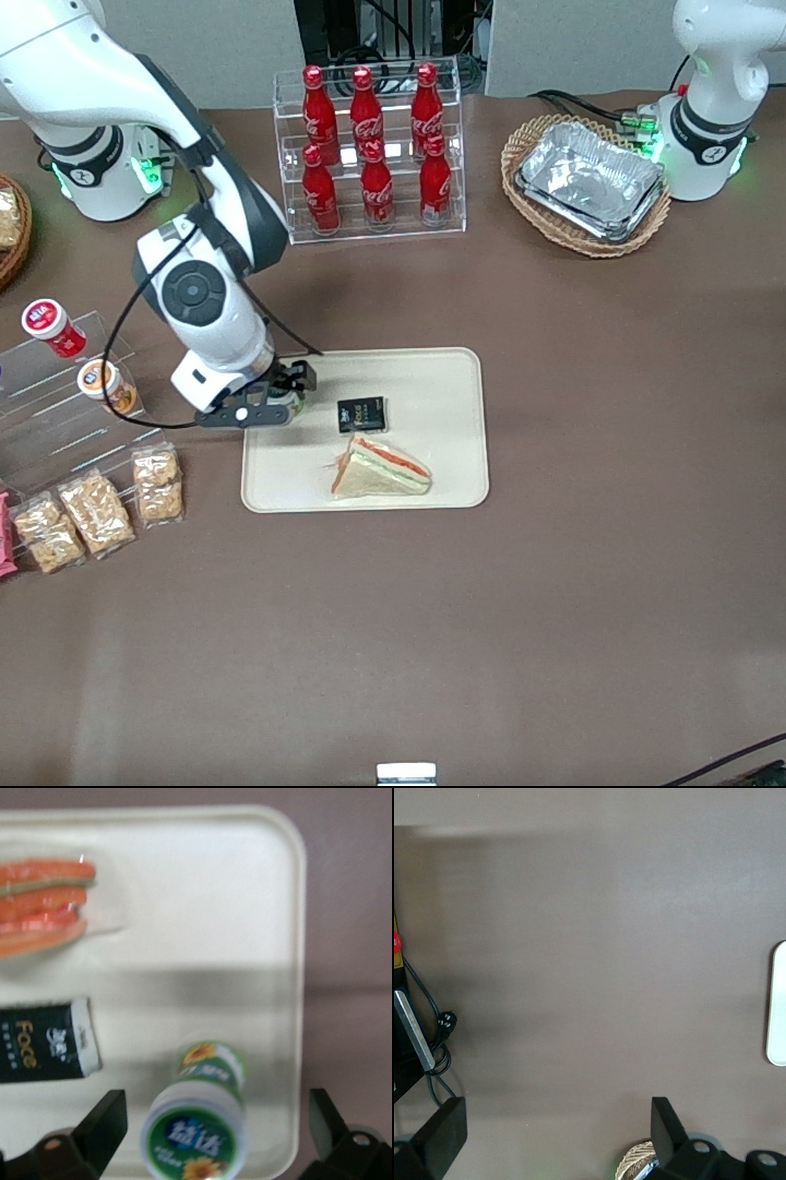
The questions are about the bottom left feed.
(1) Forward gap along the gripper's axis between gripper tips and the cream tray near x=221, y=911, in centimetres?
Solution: 7.2 cm
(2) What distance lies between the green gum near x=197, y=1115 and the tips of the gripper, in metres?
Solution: 0.016 m
